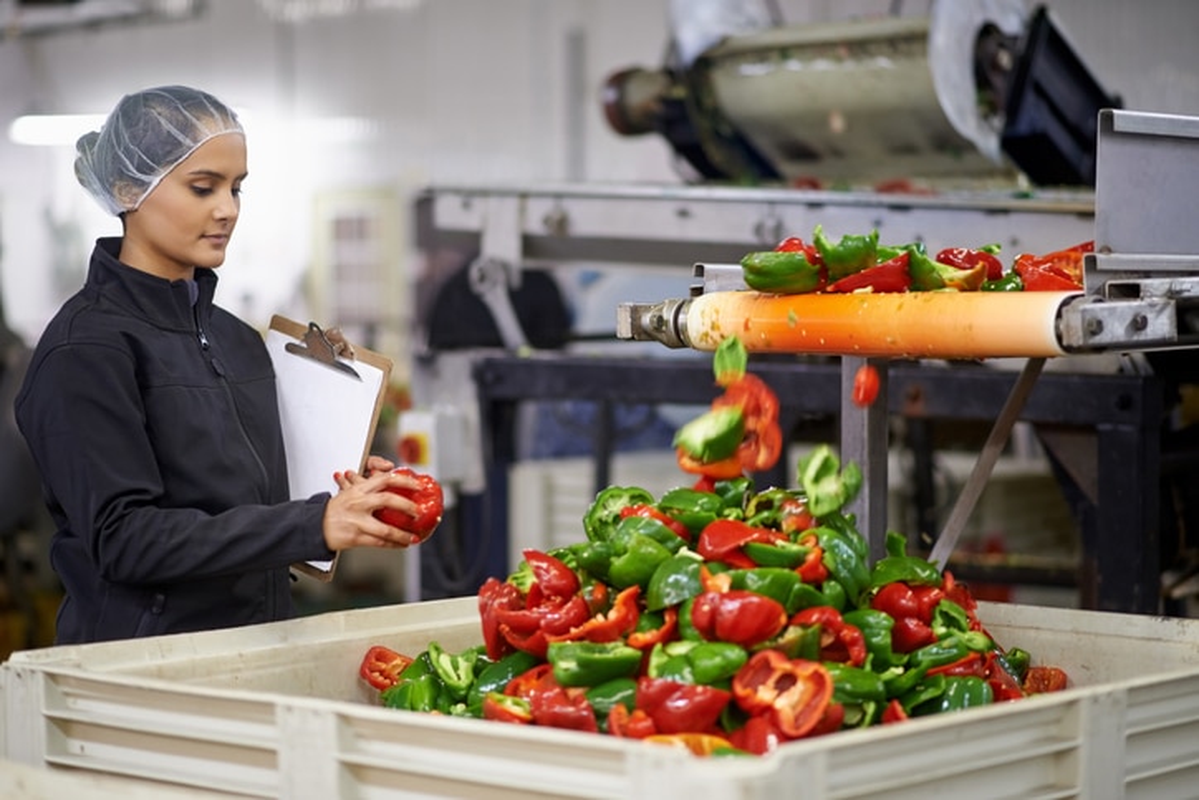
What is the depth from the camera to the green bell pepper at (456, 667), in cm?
220.7
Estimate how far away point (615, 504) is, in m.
2.24
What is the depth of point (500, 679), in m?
2.12
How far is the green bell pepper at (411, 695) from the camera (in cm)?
218.6
